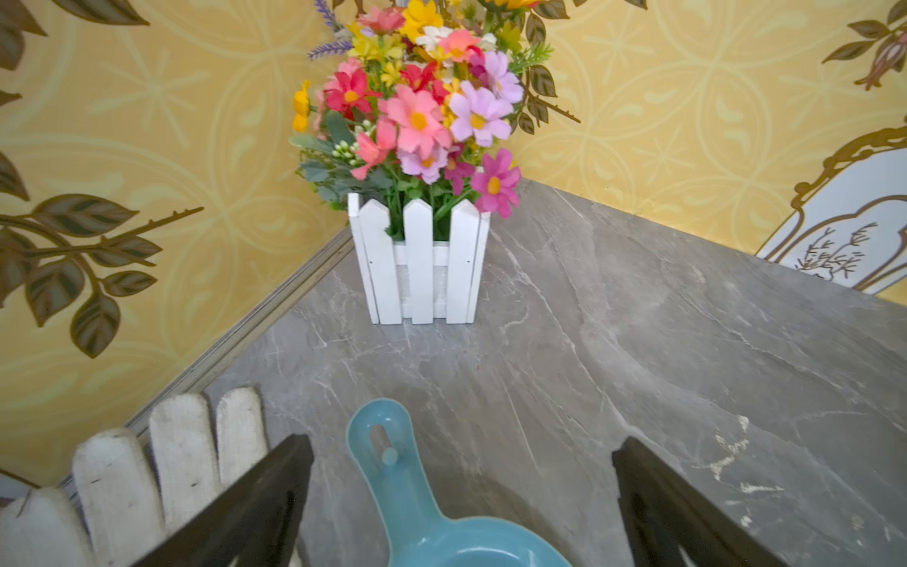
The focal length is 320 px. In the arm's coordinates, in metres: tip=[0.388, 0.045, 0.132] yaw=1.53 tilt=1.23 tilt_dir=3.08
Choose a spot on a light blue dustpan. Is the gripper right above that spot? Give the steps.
Light blue dustpan: pixel (430, 540)
Going straight down, the gripper lands at: (443, 517)
Gap right in the picture ≈ -0.007 m
Gap up in the picture ≈ -0.008 m
Picture right, in the arm's axes = (cos(yaw), sin(yaw)) = (cos(1.53), sin(1.53)) = (0.041, 0.999)
Picture up, in the arm's axes = (-sin(yaw), cos(yaw)) = (-0.999, 0.041)
Move = gap right × picture right + gap up × picture up = -0.007 × (0.041, 0.999) + (-0.008) × (-0.999, 0.041) = (0.008, -0.007) m
Target = tip + move = (0.388, 0.045) + (0.008, -0.007) = (0.396, 0.038) m
Length of the move = √(0.008² + (-0.007)²) = 0.011 m
Lined up (within 0.02 m)? 0.011 < 0.02, so yes
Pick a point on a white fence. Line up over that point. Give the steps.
White fence: pixel (420, 274)
Going straight down, the gripper lands at: (443, 517)
Gap right in the picture ≈ -0.021 m
Gap up in the picture ≈ 0.133 m
Picture right, in the arm's axes = (cos(yaw), sin(yaw)) = (cos(1.53), sin(1.53)) = (0.041, 0.999)
Picture up, in the arm's axes = (-sin(yaw), cos(yaw)) = (-0.999, 0.041)
Move = gap right × picture right + gap up × picture up = -0.021 × (0.041, 0.999) + 0.133 × (-0.999, 0.041) = (-0.134, -0.016) m
Target = tip + move = (0.388, 0.045) + (-0.134, -0.016) = (0.254, 0.029) m
Length of the move = √((-0.134)² + (-0.016)²) = 0.135 m
Lined up before the move (within 0.02 m)? 0.135 ≥ 0.02, so no
